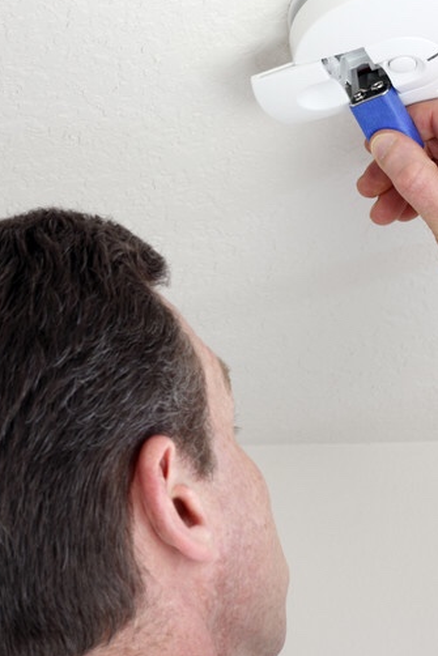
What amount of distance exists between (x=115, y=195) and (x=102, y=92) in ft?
0.64

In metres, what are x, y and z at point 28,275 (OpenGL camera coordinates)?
(-0.14, 0.04, -0.80)

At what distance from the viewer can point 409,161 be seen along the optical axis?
910mm

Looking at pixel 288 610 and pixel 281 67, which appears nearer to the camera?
pixel 281 67

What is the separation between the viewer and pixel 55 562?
0.77m

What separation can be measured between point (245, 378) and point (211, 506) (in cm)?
71

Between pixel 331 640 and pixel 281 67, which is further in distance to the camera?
pixel 331 640

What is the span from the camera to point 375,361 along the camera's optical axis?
4.84 feet

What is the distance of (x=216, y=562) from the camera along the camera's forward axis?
0.85m

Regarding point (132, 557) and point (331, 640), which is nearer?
point (132, 557)

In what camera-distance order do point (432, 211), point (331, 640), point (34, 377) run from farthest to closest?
point (331, 640) → point (432, 211) → point (34, 377)

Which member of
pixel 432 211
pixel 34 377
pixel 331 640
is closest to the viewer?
pixel 34 377

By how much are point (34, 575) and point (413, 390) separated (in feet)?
2.95

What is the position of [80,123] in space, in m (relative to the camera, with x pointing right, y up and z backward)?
(-0.13, 0.18, -1.01)

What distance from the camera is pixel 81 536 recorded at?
772 millimetres

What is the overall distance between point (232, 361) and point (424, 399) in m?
0.30

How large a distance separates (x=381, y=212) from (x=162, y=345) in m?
0.31

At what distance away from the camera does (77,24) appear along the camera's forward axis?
873 mm

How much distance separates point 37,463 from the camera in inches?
30.3

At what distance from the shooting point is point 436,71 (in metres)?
0.89

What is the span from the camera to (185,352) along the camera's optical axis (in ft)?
2.81

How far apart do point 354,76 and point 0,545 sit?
0.45m

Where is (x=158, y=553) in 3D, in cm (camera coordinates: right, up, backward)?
(-4, -16, -81)
